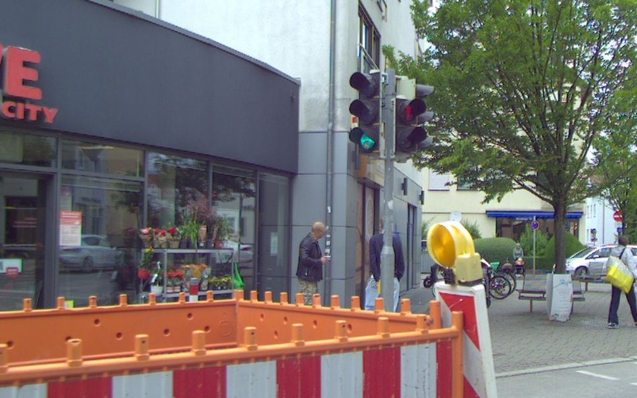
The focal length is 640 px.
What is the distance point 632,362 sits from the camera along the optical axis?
7372mm

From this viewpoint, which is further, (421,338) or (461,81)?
(461,81)

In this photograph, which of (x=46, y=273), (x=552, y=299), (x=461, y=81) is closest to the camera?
(x=46, y=273)

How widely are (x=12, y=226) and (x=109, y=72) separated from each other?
283 inches

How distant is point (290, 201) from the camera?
12461 millimetres

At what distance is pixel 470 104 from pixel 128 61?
6011 millimetres

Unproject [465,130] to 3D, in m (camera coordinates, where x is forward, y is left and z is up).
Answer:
(11.85, -2.71, 1.22)

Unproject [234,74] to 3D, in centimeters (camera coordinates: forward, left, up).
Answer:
(1058, 136, 194)

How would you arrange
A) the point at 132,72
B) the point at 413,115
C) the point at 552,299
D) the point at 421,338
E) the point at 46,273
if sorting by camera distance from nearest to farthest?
the point at 413,115 < the point at 46,273 < the point at 132,72 < the point at 421,338 < the point at 552,299

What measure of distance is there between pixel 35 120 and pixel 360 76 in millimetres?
3894

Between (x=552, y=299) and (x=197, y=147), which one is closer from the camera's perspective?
(x=197, y=147)

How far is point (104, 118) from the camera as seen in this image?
8.51m

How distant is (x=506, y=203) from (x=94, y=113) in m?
32.0

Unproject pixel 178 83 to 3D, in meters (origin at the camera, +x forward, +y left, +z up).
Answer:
(9.55, 2.04, 1.62)

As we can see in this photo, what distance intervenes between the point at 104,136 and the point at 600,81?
24.0 feet

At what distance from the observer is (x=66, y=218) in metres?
8.21

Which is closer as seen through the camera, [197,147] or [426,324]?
[197,147]

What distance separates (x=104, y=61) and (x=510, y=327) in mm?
7213

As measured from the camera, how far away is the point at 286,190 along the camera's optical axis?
12.5 meters

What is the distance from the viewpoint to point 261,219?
12.8m

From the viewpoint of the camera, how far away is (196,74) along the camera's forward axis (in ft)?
32.3

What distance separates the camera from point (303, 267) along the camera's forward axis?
387 inches

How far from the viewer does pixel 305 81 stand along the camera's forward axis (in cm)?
1266
